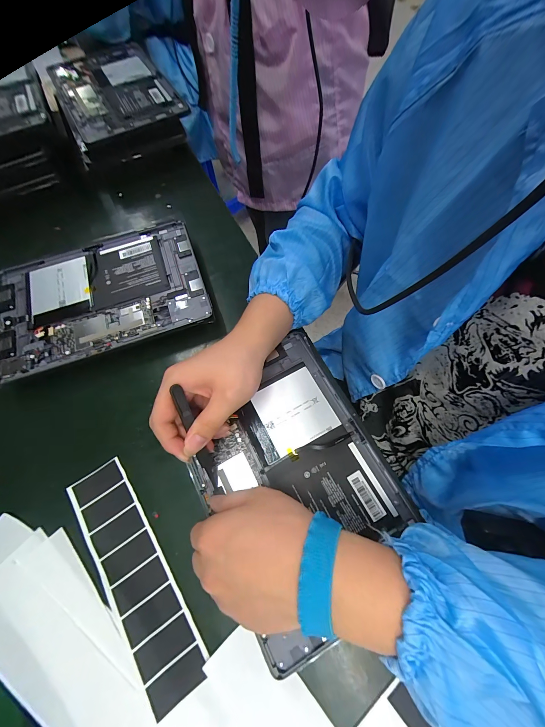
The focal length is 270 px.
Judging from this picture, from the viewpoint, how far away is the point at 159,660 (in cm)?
23.7

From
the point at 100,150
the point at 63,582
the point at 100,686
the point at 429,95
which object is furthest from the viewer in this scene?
the point at 100,150

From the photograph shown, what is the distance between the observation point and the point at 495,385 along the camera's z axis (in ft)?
0.659

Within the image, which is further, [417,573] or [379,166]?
[379,166]

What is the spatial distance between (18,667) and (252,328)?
362 millimetres

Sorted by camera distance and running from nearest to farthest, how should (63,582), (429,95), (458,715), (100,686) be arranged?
1. (458,715)
2. (429,95)
3. (100,686)
4. (63,582)

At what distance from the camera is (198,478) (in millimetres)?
263

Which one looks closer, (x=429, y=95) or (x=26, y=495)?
(x=429, y=95)

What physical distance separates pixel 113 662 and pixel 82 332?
326mm

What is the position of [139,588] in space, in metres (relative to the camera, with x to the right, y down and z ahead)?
(-0.126, 0.214, 0.256)

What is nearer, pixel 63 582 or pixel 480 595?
pixel 480 595

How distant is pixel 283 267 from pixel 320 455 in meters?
0.196

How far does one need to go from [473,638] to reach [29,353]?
0.457m

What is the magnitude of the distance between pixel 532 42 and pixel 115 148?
50.5 cm

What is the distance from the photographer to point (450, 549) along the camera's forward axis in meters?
0.165

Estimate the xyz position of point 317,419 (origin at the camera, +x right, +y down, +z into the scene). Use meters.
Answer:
(0.047, 0.058, 0.280)

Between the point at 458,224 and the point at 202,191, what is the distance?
0.408m

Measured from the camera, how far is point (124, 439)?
1.003 feet

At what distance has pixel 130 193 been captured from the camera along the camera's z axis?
0.453 m

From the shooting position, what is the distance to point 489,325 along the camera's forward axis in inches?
7.50

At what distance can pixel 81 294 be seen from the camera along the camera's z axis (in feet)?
1.127

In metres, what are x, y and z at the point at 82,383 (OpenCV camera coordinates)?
(-0.226, 0.023, 0.320)

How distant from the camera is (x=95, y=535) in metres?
0.273
